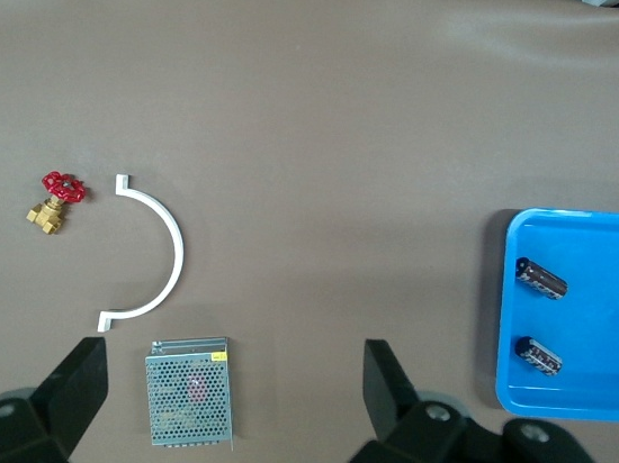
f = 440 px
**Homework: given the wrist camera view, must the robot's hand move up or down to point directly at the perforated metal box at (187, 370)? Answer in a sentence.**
Nudge it down.

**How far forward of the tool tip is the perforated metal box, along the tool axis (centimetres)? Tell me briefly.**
Close to 34.8 cm.

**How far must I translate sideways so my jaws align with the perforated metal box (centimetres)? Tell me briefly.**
Around 8.1 cm left.

